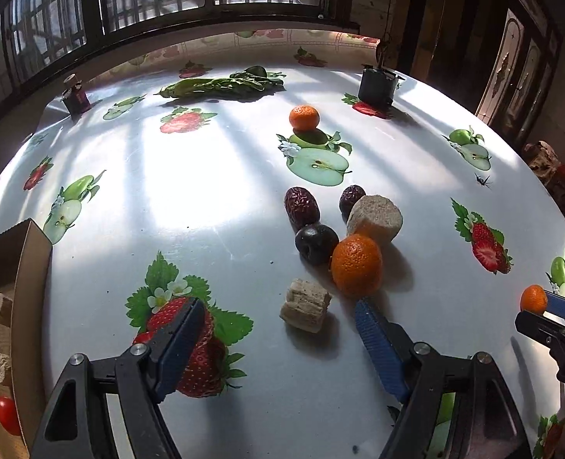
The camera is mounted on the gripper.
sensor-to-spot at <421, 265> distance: 6 inches.
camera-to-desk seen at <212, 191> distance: 7 inches.
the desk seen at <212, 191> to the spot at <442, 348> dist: 8 inches.
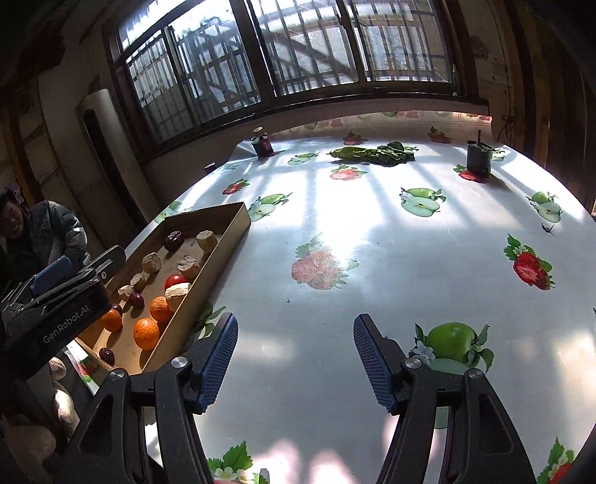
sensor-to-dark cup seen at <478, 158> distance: 12 inches.
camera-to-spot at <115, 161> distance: 51 inches.
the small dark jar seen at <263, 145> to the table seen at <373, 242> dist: 22 inches.
